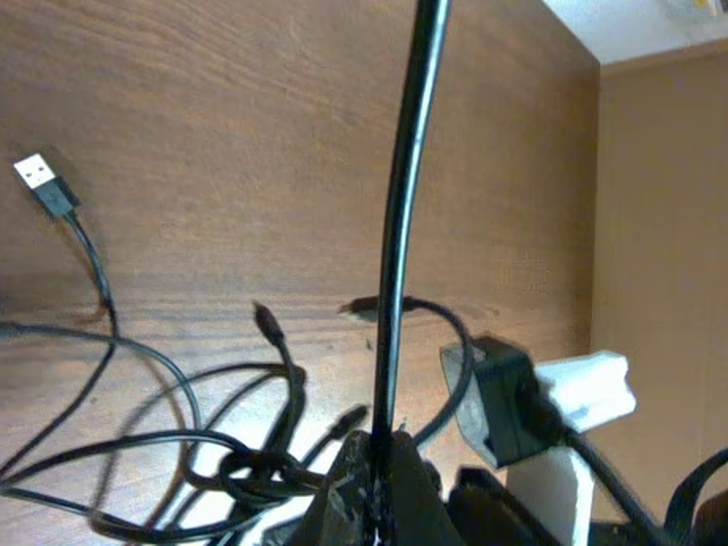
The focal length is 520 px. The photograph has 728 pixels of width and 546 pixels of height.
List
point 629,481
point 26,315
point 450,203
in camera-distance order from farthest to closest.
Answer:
point 629,481 > point 450,203 > point 26,315

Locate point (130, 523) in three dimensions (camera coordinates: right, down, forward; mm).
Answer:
(-129, 139, 289)

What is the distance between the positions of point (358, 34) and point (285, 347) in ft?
0.835

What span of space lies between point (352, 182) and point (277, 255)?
0.311ft

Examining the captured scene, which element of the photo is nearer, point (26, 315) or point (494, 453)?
point (494, 453)

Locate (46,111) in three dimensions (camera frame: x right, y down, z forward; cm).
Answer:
(-15.2, -7.7, 25.3)

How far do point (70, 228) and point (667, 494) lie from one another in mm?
916

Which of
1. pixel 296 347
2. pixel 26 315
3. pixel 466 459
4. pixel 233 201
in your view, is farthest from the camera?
pixel 466 459

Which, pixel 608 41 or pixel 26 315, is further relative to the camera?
pixel 608 41

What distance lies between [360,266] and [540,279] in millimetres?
378

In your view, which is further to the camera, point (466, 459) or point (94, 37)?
point (466, 459)

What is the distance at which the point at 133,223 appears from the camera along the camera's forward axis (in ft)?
0.937

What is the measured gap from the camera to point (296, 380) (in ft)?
1.234

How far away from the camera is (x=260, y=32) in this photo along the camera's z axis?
1.126 feet

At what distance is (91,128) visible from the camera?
26.8 centimetres

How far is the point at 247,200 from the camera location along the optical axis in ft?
1.115

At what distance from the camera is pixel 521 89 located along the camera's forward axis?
0.644 meters

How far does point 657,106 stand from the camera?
82.1 centimetres

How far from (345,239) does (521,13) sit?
1.413 feet

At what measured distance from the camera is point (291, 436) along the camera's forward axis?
373 mm

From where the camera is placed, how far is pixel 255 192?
0.345 m

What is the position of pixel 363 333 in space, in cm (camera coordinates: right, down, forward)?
(0.0, 5.0, 43.0)

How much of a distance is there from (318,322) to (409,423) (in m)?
0.160
